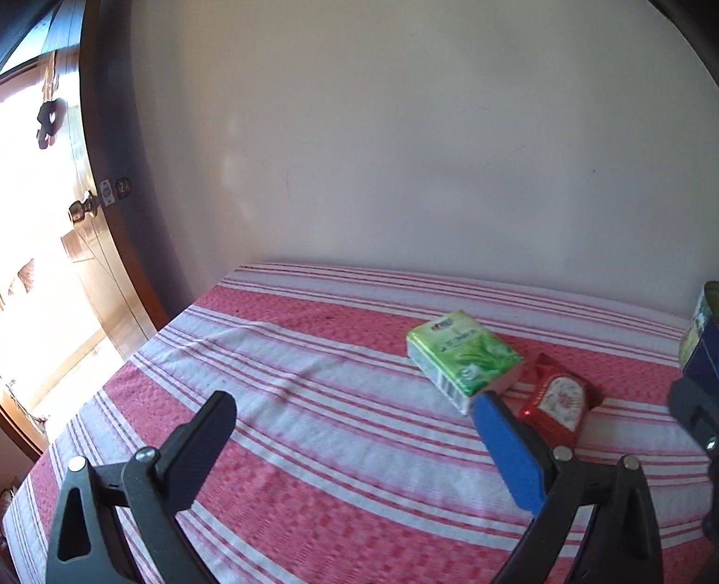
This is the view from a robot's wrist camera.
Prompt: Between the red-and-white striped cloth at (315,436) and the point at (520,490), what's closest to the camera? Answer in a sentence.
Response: In this photo, of the red-and-white striped cloth at (315,436) and the point at (520,490), the one closer to the camera is the point at (520,490).

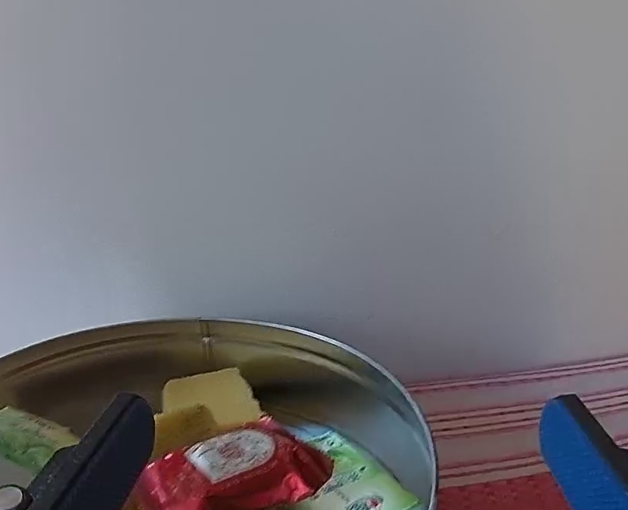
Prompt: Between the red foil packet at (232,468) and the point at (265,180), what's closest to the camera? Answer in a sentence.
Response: In this photo, of the red foil packet at (232,468) and the point at (265,180), the one closer to the camera is the red foil packet at (232,468).

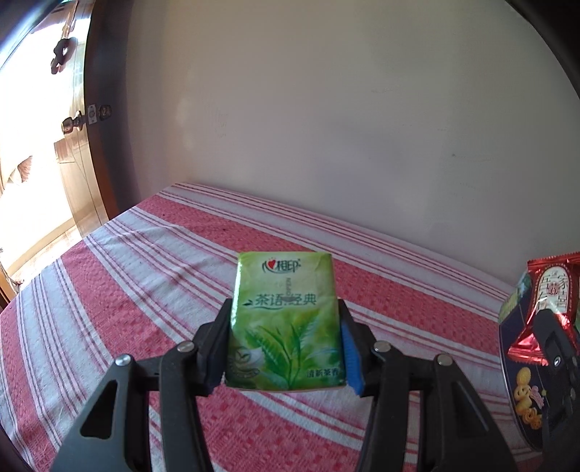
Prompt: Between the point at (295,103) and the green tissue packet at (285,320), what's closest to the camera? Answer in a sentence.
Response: In this photo, of the point at (295,103) and the green tissue packet at (285,320), the one closer to the camera is the green tissue packet at (285,320).

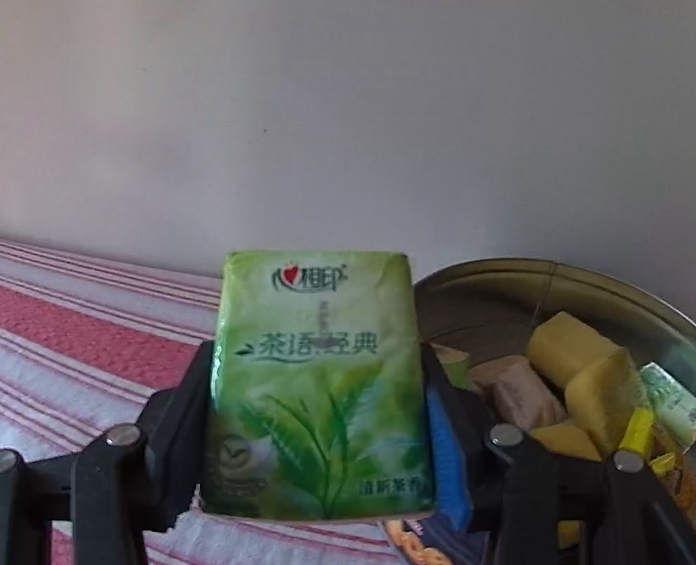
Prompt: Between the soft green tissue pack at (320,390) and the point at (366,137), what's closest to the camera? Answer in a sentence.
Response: In this photo, of the soft green tissue pack at (320,390) and the point at (366,137), the one closer to the camera is the soft green tissue pack at (320,390).

